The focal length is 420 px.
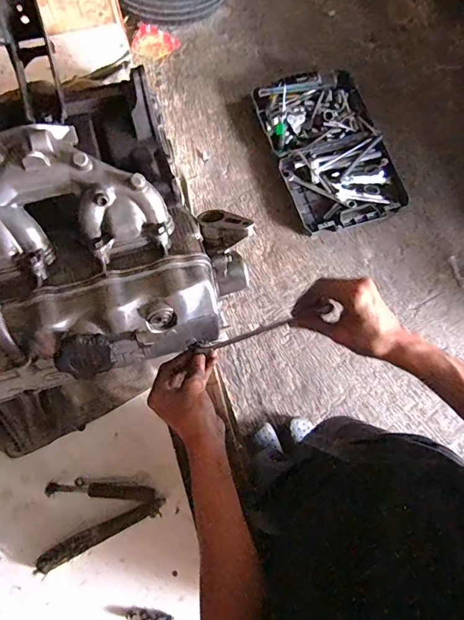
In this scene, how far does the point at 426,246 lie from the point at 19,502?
1456mm

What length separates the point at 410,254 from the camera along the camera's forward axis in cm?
152.1

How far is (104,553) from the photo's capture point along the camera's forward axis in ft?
2.163

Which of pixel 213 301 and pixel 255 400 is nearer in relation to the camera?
pixel 213 301

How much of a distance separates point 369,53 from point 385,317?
1672 mm

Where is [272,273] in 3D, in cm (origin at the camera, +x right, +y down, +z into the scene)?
(14.2, -13.1, 148.2)

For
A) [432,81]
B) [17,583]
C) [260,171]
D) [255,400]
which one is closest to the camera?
[17,583]

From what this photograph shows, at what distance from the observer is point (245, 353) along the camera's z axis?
4.574 ft

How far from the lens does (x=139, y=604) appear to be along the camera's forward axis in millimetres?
643

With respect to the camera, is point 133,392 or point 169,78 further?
point 169,78

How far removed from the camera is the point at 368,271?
5.005ft

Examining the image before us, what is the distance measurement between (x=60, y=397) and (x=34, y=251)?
29.0 centimetres

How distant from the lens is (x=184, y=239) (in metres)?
0.509

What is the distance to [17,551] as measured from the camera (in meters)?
0.654

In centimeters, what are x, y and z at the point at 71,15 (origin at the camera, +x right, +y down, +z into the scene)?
(-32.8, -59.9, 85.2)

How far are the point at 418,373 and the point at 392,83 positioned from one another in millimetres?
1684

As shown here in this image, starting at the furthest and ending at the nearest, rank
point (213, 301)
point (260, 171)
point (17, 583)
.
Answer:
point (260, 171) → point (17, 583) → point (213, 301)

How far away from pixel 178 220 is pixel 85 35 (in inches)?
25.25

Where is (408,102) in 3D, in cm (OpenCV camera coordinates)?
(71.9, -84.2, 170.5)

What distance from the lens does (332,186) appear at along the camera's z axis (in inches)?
59.68

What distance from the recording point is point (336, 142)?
1.554 meters

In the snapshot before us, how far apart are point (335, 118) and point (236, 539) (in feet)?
5.069

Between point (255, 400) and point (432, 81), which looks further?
point (432, 81)
